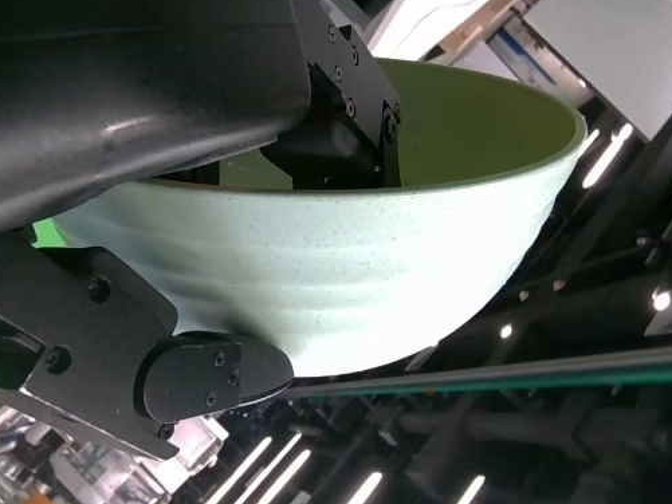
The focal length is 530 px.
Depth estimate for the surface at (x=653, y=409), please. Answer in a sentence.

In camera coordinates, the surface at (x=653, y=409) has a depth of 3.29 m.

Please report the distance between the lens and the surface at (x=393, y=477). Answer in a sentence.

The surface at (x=393, y=477) appears at a camera distance of 4.85 m.

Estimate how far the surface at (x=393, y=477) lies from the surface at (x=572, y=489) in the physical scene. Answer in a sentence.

The surface at (x=572, y=489) and the surface at (x=393, y=477) are 1.88 m apart.

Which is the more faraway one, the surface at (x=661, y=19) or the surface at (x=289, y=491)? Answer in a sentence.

Between the surface at (x=289, y=491) and the surface at (x=661, y=19), the one that lies farther from the camera is the surface at (x=289, y=491).

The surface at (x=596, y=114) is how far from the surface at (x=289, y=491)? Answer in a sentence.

As the crow flies, the surface at (x=289, y=491) to the surface at (x=596, y=114) is 5.39 m.

